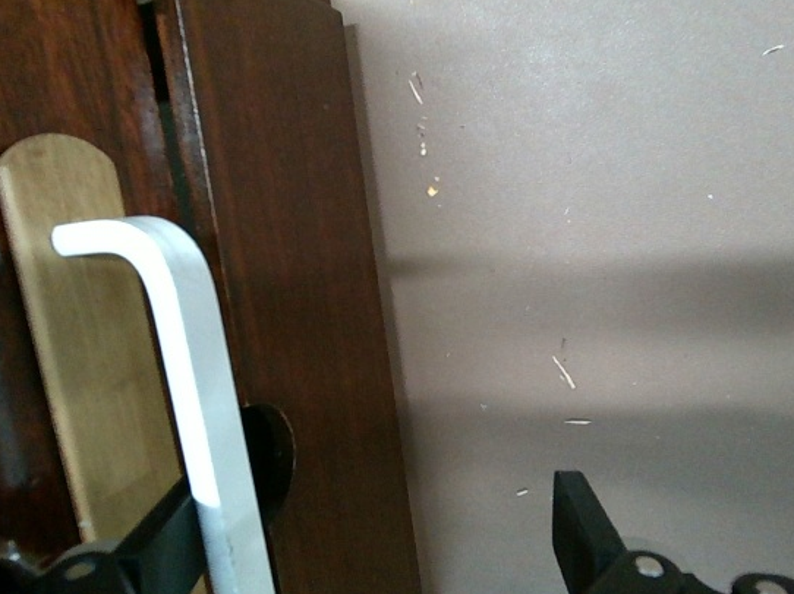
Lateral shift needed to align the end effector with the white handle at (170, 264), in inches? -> left by 1.7 inches
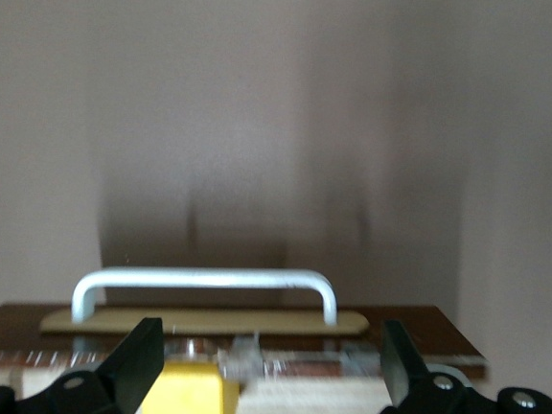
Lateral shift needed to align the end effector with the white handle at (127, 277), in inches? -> left by 4.1 inches
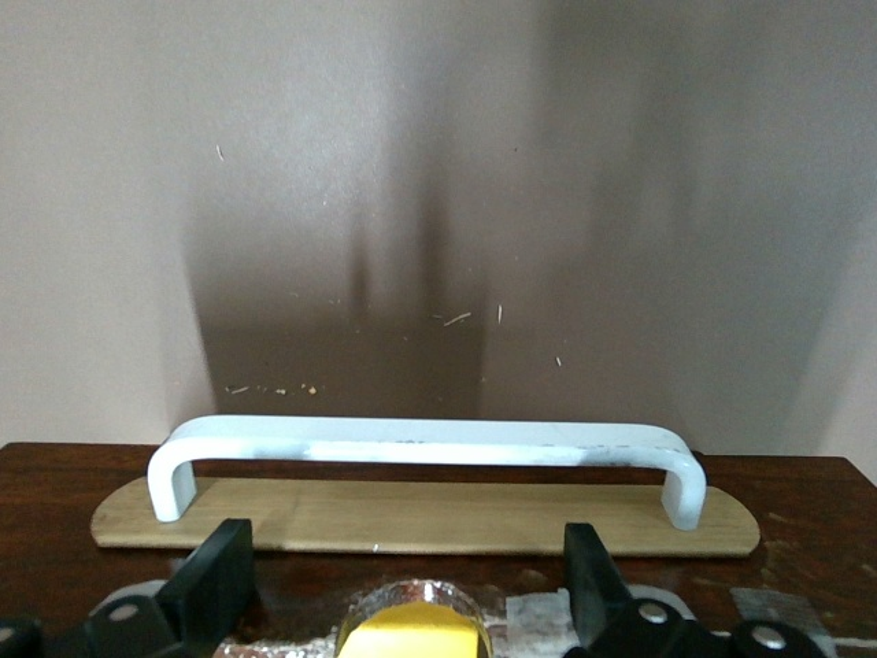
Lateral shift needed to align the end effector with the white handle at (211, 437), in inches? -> left by 2.7 inches
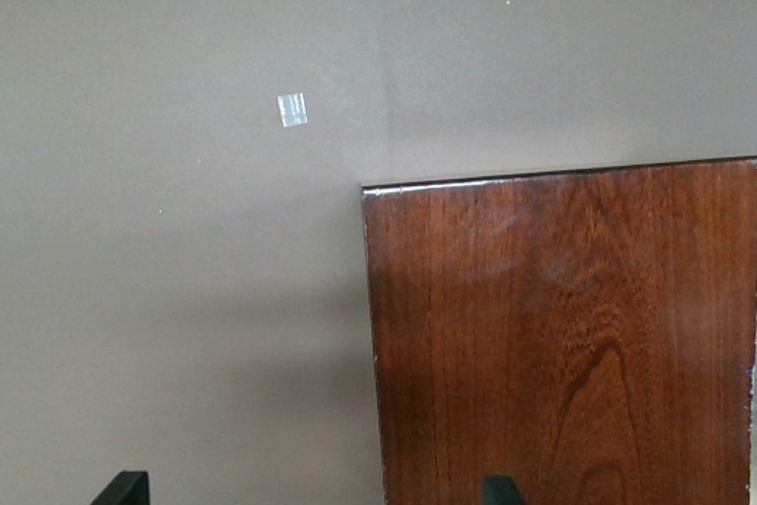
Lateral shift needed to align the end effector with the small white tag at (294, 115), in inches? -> left by 1.8 inches
